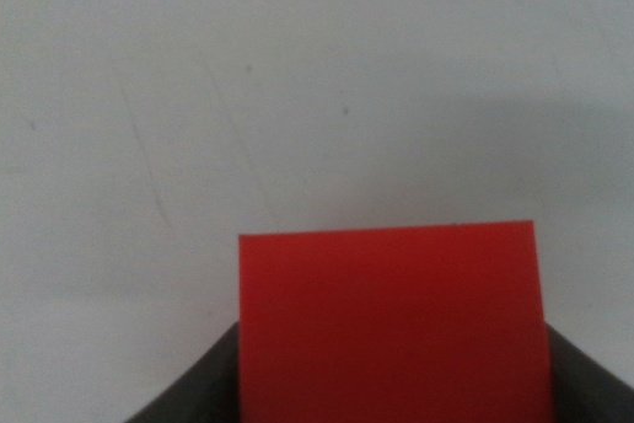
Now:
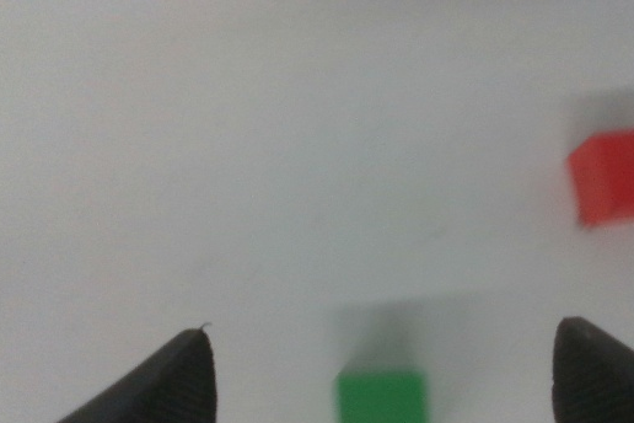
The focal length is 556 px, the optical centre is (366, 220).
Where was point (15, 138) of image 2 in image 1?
out of view
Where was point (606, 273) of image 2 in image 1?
out of view
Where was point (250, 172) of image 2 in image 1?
out of view
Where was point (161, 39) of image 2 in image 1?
out of view
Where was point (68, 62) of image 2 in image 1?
out of view
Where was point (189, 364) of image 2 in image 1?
on the gripper
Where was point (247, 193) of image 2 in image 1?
out of view
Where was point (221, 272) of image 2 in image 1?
out of view
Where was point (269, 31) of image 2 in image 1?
out of view
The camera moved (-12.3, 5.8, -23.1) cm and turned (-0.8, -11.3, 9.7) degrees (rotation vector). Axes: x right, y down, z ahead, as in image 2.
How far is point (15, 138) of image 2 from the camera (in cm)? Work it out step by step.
Match in image 1: out of view, so can't triangulate
Estimated depth ≈ 38.9 cm
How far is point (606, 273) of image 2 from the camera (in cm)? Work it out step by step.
Match in image 1: out of view, so can't triangulate
Estimated depth ≈ 36.3 cm
